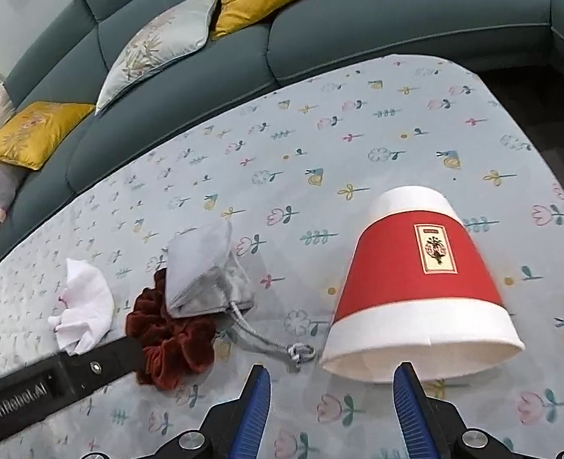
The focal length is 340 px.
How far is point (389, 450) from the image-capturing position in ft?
0.40

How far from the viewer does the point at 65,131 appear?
1136 millimetres

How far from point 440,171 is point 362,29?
1.934 feet

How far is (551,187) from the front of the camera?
0.535 ft

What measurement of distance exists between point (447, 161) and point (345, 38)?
575mm

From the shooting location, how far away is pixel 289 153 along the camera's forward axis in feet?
0.94

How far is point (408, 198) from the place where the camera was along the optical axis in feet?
0.52

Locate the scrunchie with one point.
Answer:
(168, 333)

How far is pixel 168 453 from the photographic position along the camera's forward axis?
2.65 inches

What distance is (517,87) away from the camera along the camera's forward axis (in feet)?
2.74

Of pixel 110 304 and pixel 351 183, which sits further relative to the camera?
pixel 110 304

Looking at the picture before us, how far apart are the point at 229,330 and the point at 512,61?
2.944 ft

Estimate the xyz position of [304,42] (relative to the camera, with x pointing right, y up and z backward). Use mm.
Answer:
(35, 414, -680)

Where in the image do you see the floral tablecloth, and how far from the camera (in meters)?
(385, 149), 0.239 meters

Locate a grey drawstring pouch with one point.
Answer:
[204,275]

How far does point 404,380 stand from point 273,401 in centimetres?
8.6

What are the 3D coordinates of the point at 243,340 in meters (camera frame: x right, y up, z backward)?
(-0.023, -0.064, -0.194)

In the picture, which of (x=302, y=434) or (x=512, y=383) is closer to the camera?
(x=512, y=383)

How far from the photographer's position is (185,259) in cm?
20.3

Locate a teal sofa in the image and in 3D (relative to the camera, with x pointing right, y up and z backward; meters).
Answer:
[385,27], at (0.198, 0.443, -0.625)

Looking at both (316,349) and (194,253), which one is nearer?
(316,349)
